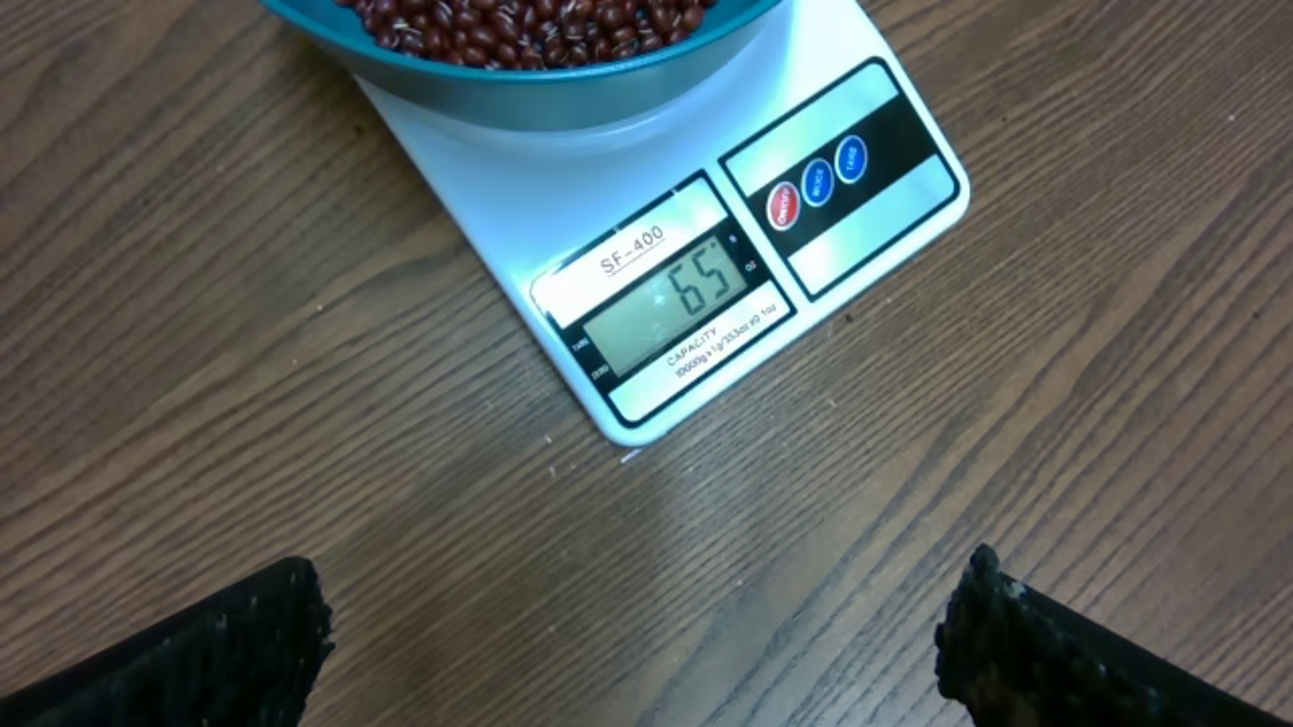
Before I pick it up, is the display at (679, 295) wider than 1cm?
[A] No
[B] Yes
B
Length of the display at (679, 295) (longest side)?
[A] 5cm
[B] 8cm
A
